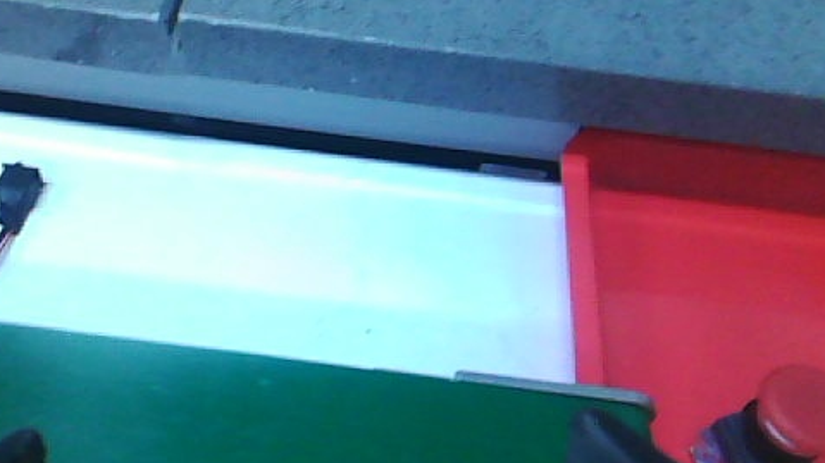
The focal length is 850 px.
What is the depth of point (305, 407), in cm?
32.8
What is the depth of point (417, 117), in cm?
47.3
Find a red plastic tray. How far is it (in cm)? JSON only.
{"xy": [712, 252], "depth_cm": 46.2}
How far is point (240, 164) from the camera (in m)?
0.49
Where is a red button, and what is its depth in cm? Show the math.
Position in the image: (805, 407)
Endpoints: (806, 365), (806, 456)
Apparent span = 456 − 365 = 91 px
True span ≈ 3.5 cm
Depth = focal length × true span / apparent span = 850 × 3.5 / 91 = 32.7 cm
